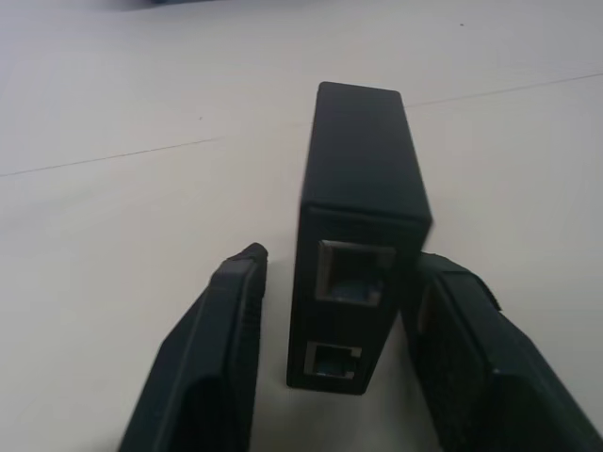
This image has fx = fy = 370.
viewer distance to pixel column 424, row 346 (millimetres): 79
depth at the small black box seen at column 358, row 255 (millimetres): 67
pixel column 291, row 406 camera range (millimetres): 87
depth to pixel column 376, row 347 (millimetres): 78
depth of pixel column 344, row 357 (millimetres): 81
